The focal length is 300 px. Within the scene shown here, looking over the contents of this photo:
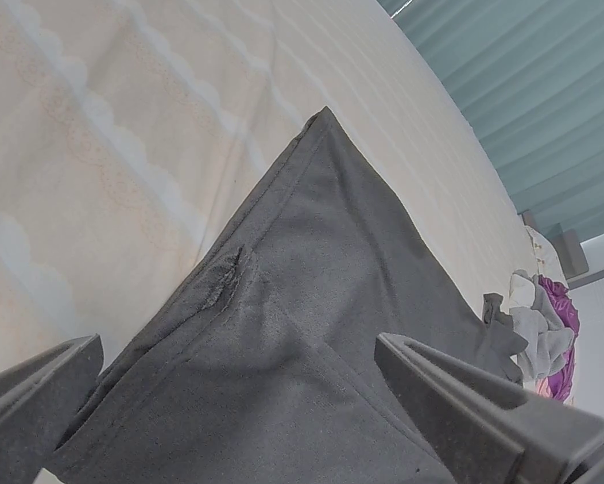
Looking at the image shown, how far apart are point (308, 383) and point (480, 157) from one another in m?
1.104

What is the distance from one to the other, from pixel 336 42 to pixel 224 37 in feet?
0.808

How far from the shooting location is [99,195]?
0.120 metres

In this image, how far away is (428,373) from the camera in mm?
80

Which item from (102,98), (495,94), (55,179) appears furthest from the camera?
(495,94)

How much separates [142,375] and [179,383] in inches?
0.70

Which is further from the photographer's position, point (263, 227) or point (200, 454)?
point (263, 227)

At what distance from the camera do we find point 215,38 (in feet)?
0.691

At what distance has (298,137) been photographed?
0.796 feet

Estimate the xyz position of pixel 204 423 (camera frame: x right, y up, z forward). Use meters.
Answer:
(-0.040, -0.084, 0.122)

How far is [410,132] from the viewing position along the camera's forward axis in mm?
462

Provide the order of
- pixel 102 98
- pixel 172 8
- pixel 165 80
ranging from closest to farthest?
pixel 102 98 → pixel 165 80 → pixel 172 8

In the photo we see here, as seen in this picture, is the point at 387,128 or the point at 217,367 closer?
the point at 217,367

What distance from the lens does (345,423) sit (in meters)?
0.179

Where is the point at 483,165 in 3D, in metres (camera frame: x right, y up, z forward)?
(0.651, 0.247, 0.978)

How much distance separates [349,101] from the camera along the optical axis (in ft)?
1.117

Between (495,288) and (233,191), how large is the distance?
1.833 feet

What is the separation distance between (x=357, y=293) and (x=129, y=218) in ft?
0.542

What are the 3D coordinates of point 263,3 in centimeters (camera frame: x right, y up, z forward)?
(-3.5, 29.2, 29.5)

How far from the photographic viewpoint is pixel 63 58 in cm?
11.4

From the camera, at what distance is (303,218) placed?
0.688 ft

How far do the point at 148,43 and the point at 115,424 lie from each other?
227 millimetres

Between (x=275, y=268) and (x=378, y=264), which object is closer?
(x=275, y=268)
